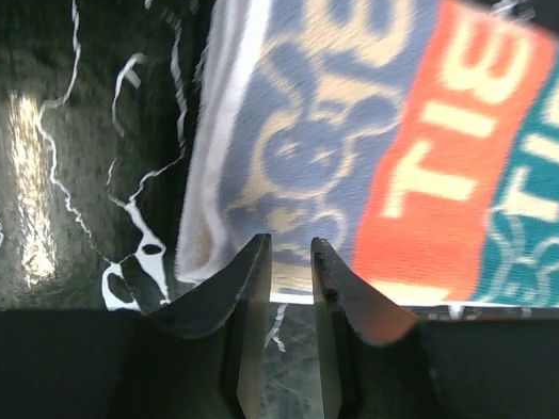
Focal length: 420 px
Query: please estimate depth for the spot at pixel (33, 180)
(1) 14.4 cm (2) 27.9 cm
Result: 1
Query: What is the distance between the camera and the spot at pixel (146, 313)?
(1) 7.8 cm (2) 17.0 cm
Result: 2
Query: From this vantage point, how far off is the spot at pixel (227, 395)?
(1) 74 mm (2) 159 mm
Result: 1
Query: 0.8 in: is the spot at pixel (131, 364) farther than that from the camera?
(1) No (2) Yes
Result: 2
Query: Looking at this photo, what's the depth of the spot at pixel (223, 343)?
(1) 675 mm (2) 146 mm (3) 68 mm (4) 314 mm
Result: 3
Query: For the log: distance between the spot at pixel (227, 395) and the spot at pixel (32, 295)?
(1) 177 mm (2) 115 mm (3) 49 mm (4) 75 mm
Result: 2
